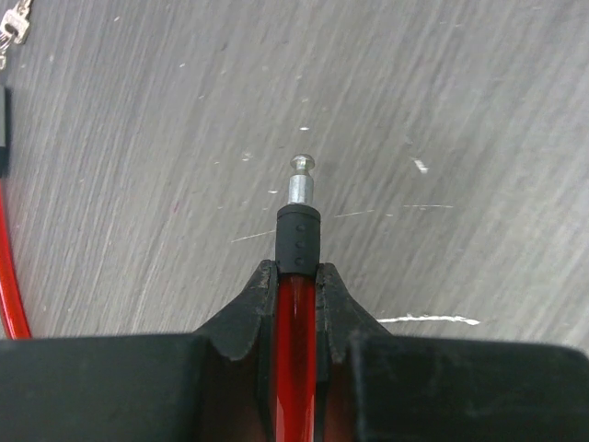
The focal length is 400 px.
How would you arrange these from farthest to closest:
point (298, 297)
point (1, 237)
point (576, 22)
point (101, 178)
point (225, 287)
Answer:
point (1, 237), point (101, 178), point (225, 287), point (576, 22), point (298, 297)

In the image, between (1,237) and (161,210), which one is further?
(1,237)

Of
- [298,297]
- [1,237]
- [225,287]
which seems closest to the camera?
[298,297]

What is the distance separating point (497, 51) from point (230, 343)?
15.8cm

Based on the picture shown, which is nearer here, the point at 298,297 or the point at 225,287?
the point at 298,297

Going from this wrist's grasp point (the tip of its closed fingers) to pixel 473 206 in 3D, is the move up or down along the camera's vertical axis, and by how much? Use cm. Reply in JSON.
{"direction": "up", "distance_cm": 2.5}

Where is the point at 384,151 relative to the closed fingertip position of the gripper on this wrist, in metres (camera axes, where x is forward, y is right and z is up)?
(0.030, 0.041, 0.050)

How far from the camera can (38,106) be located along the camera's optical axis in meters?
0.25

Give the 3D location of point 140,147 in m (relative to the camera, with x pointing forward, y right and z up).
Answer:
(0.226, -0.087, 0.041)

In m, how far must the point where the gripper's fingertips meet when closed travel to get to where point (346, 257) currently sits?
0.05

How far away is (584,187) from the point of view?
0.15 m

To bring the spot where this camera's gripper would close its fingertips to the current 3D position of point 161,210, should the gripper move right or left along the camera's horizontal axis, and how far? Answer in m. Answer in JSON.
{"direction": "left", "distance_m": 0.074}

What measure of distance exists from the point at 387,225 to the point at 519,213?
54mm

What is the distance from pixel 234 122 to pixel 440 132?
0.330 ft

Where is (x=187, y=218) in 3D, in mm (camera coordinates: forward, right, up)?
(219, -59, 1)

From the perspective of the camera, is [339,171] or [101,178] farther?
[101,178]

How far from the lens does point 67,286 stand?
254 millimetres

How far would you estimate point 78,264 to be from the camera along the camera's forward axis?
0.25m

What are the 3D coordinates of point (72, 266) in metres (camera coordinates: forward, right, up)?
(0.252, -0.140, -0.029)

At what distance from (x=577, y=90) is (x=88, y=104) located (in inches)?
9.76

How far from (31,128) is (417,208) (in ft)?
0.79

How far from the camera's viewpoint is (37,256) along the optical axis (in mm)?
262

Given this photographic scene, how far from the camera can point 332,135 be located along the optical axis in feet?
0.61

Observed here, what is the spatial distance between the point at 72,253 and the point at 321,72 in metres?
0.19

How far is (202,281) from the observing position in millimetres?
219

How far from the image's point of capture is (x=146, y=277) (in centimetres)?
23.2

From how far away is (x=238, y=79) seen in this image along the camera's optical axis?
0.661 feet
